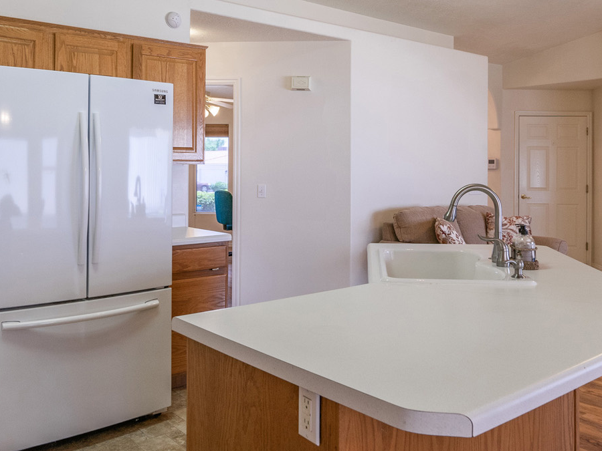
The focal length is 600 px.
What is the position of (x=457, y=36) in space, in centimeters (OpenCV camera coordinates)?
(169, -204, 626)

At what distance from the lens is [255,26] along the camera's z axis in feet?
15.1

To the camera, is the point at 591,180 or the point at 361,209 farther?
the point at 591,180

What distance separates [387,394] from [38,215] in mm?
2072

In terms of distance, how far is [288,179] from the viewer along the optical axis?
5188mm

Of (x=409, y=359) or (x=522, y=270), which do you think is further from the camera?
(x=522, y=270)

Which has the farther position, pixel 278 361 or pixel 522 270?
pixel 522 270

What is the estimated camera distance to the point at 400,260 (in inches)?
109

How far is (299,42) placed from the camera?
5.06 m

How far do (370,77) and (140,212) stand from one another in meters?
2.93

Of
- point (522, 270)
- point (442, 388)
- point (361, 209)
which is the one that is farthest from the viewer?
point (361, 209)

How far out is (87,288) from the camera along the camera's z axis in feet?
9.08

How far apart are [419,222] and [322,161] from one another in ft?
3.18

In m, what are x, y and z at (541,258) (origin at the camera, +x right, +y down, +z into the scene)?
(0.95, 0.12, 2.36)

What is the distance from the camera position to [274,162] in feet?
17.1

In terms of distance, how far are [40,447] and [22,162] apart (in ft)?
4.15

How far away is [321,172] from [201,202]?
15.4 feet

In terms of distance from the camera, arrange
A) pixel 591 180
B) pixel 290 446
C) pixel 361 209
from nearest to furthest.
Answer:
pixel 290 446 → pixel 361 209 → pixel 591 180

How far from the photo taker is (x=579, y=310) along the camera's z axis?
1.54 metres

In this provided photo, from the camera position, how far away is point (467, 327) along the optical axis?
1388 millimetres

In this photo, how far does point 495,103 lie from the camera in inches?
296

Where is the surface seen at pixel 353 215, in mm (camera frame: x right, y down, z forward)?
(450, -101, 5063)

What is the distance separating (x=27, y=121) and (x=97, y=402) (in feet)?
4.25
